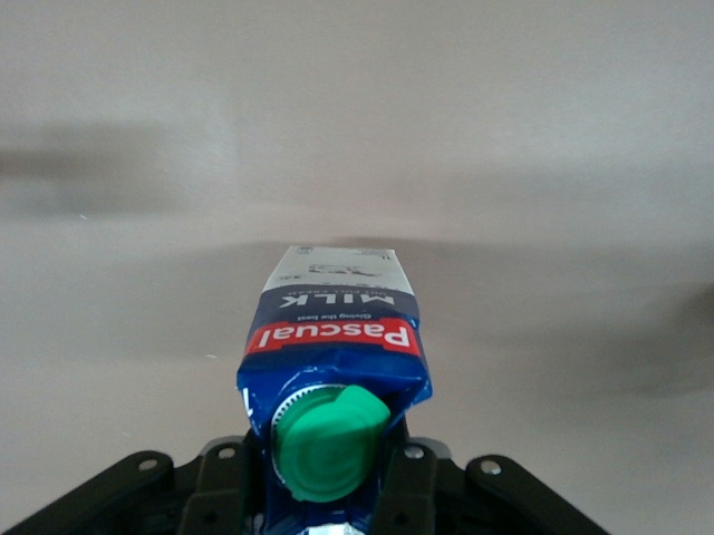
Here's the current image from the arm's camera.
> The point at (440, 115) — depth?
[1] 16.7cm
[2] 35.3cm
2
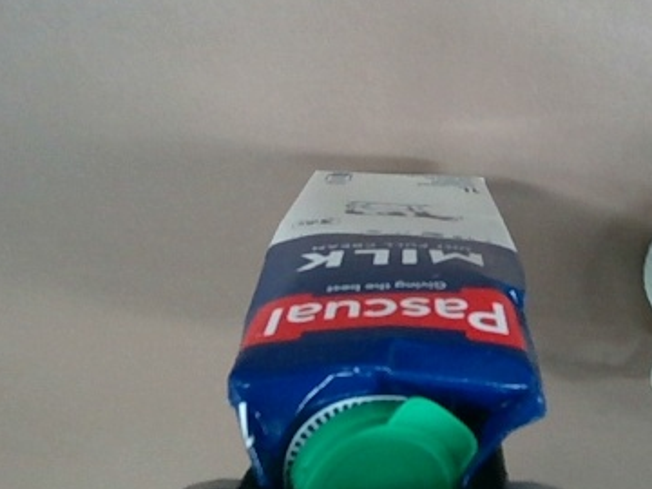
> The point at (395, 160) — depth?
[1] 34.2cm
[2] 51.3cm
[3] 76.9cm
1
